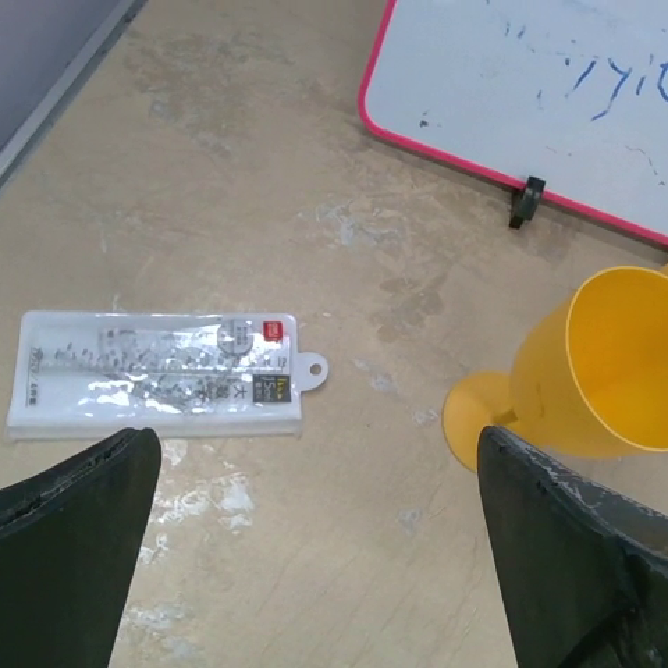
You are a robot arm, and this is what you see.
Q: If the robot turns its camera a little to the left, does the white plastic packet at pixel x=184, y=375 move toward the middle of the view?
A: yes
Q: Does dragging the white plastic packet at pixel x=184, y=375 rightward take it away from the middle of the image?
A: no
